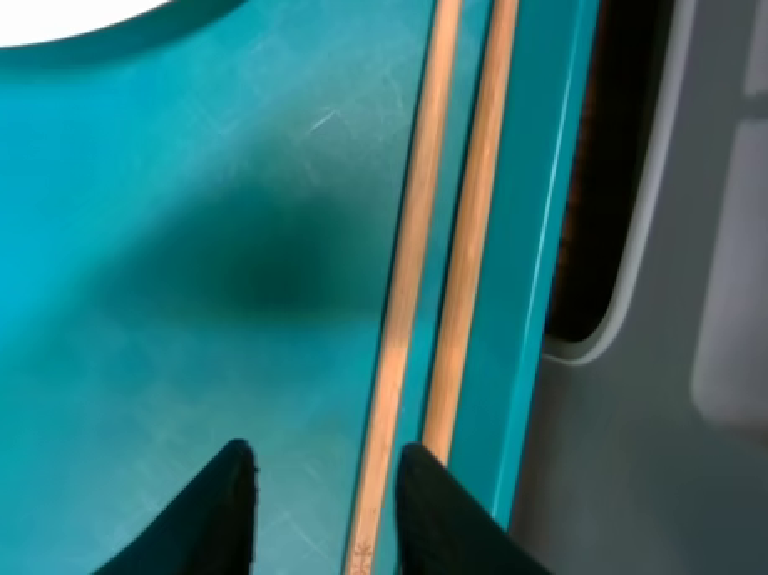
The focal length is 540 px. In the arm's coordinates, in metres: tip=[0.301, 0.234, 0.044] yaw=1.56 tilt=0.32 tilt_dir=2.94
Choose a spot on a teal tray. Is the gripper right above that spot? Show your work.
Teal tray: at (102, 199)
Where the gripper would land: (311, 381)
Error right in the picture ≈ -0.053 m
Error up in the picture ≈ 0.046 m
Picture right, in the arm's axes = (cos(yaw), sin(yaw)) = (cos(1.56), sin(1.56)) = (0.011, 1.000)
Picture up, in the arm's axes = (-sin(yaw), cos(yaw)) = (-1.000, 0.011)
Move = error right × picture right + error up × picture up = -0.053 × (0.011, 1.000) + 0.046 × (-1.000, 0.011) = (-0.047, -0.052) m
New position = tip + move = (0.301, 0.234) + (-0.047, -0.052) = (0.254, 0.182) m
Length of the move = √((-0.047)² + (-0.052)²) = 0.070 m
Lined up (within 0.02 m)? 0.070 ≥ 0.02, so no
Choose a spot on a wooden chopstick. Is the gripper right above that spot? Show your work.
Wooden chopstick: at (474, 204)
Where the gripper would land: (311, 381)
Error right in the picture ≈ 0.041 m
Error up in the picture ≈ 0.046 m
Picture right, in the arm's axes = (cos(yaw), sin(yaw)) = (cos(1.56), sin(1.56)) = (0.011, 1.000)
Picture up, in the arm's axes = (-sin(yaw), cos(yaw)) = (-1.000, 0.011)
Move = error right × picture right + error up × picture up = 0.041 × (0.011, 1.000) + 0.046 × (-1.000, 0.011) = (-0.046, 0.042) m
New position = tip + move = (0.301, 0.234) + (-0.046, 0.042) = (0.255, 0.276) m
Length of the move = √((-0.046)² + 0.042²) = 0.062 m
Lined up (within 0.02 m)? 0.062 ≥ 0.02, so no
